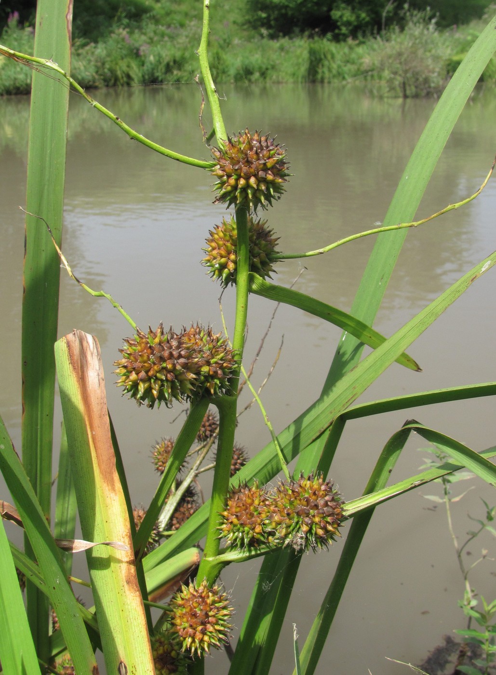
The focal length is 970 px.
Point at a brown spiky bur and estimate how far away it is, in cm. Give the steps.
Position in the image: (175, 365)
Edge pixels: (115, 371), (235, 361)
Apparent size = √((235 − 115)² + (371 − 361)²) = 120 px
Real size ≈ 3.4 cm
Distance = focal length × real size / apparent size = 970 × 3.4 / 120 = 27.5 cm
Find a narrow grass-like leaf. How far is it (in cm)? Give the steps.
Position in the image: (324, 314)
Edge pixels: (249, 277), (421, 369)
Apparent size = √((421 − 249)² + (369 − 277)²) = 195 px
Real size ≈ 6.1 cm
Distance = focal length × real size / apparent size = 970 × 6.1 / 195 = 30.3 cm
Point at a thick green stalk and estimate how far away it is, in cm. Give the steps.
Position in the image: (227, 409)
Edge pixels: (208, 582), (244, 207)
Apparent size = √((244 − 208)² + (582 − 207)²) = 377 px
Real size ≈ 11.5 cm
Distance = focal length × real size / apparent size = 970 × 11.5 / 377 = 29.6 cm
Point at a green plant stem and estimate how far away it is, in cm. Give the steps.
Position in the image: (170, 473)
Edge pixels: (136, 557), (203, 399)
Apparent size = √((203 − 136)² + (557 − 399)²) = 172 px
Real size ≈ 5.2 cm
Distance = focal length × real size / apparent size = 970 × 5.2 / 172 = 29.3 cm
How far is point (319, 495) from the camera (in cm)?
28.3
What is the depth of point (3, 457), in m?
0.255
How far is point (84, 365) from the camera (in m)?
0.286
